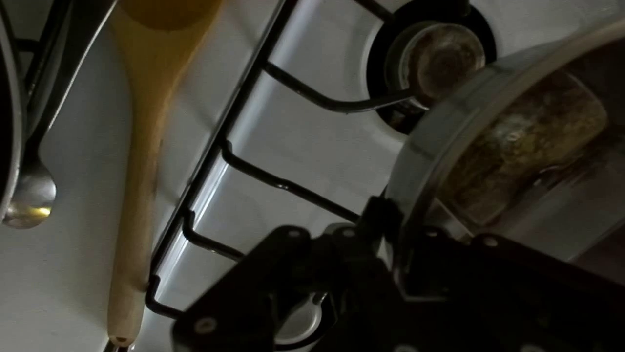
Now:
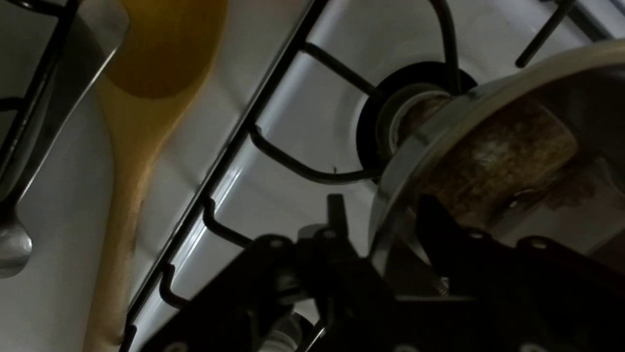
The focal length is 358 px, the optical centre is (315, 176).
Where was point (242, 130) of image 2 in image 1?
[255, 68]
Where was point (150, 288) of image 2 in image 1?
[171, 235]
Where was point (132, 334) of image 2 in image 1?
[155, 283]
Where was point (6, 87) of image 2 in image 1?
[21, 29]
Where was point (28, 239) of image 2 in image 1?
[52, 184]
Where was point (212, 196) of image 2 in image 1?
[228, 138]
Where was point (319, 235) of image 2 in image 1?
on the gripper
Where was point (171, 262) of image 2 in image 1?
[191, 208]
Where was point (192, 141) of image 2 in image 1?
[207, 79]
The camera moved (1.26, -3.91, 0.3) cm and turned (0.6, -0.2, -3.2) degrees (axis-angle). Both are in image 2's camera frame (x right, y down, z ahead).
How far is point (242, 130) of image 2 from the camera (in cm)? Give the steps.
In image 1: (255, 68)
Lens distortion: small
Without the rotation = (255, 68) rotated by (-0.6, 0.2, 3.2) degrees = (262, 69)
Parallax in y = 69 - 130 = -61 px
Pixels from centre = 69 - 176 = -107 px
Depth = (focal length * move down - pixels from centre * move ahead) / parallax = (358 * (-3.91) - (-107) * 0.3) / (-61) = (-1399.78 - (-32.1)) / (-61) = -1367.68 / (-61) = 22.4 cm
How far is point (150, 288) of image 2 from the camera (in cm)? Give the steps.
In image 1: (171, 235)
Lens distortion: small
Without the rotation = (171, 235) rotated by (-0.6, 0.2, 3.2) degrees = (169, 231)
Parallax in y = 231 - 288 = -57 px
Pixels from centre = 231 - 176 = 55 px
Depth = (focal length * move down - pixels from centre * move ahead) / parallax = (358 * (-3.91) - 55 * 0.3) / (-57) = (-1399.78 - 16.5) / (-57) = -1416.28 / (-57) = 24.8 cm
